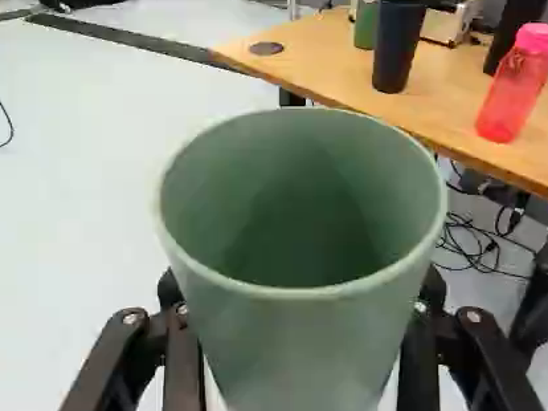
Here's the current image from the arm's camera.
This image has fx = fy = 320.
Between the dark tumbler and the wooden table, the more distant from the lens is the wooden table.
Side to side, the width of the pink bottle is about 2.6 in.
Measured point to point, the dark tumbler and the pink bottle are 8.0 in apart.
